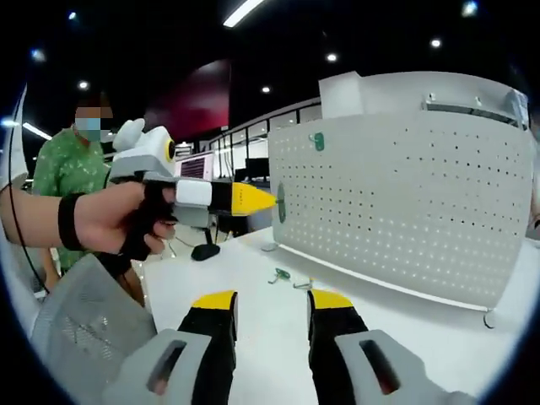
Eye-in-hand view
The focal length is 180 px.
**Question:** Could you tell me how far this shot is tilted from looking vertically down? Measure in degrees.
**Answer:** 78

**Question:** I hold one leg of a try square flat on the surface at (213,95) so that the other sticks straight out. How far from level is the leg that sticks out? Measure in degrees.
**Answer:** 1

